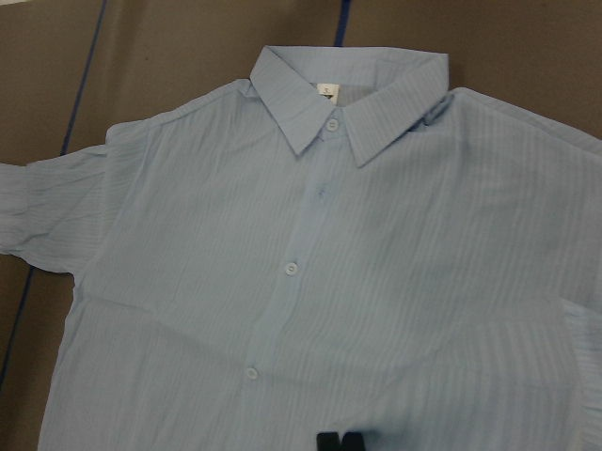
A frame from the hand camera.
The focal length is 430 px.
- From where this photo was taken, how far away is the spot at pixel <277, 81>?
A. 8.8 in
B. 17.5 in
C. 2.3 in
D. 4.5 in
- B
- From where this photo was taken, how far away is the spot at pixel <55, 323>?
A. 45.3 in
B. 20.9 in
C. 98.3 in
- B
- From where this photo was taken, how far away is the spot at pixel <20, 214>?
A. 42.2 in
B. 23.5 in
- B
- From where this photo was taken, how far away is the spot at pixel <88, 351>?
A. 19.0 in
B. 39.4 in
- A
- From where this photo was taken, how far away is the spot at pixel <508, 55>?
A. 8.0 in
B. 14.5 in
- B
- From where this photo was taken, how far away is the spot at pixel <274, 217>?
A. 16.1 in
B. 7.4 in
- A
